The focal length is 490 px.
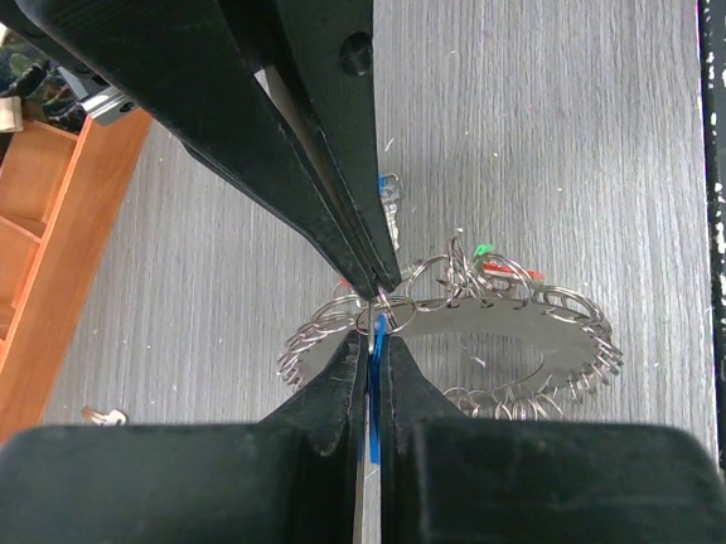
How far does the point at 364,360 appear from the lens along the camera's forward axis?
118 millimetres

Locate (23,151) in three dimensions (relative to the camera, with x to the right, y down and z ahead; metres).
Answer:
(-0.288, -0.102, 0.427)

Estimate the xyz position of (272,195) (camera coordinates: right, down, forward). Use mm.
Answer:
(-21, -18, 115)

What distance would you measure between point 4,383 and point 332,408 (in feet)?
1.368

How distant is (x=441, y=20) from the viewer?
0.325 meters

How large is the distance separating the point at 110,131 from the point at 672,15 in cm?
39.2

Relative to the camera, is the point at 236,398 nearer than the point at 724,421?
No

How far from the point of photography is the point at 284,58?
100 mm

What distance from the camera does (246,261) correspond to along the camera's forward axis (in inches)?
14.25

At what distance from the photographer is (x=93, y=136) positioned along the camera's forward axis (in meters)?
0.386

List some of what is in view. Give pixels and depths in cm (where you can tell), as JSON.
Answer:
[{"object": "keyring", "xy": [566, 328]}, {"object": "grey wood-grain tabletop", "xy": [541, 132], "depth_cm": 28.7}]

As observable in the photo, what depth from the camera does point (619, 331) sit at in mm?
254

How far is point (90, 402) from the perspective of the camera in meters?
0.408

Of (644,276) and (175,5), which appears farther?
(644,276)

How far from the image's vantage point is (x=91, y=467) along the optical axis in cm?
3.3

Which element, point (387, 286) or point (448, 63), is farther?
point (448, 63)

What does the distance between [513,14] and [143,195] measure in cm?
31.3

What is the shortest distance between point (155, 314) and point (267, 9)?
0.344m
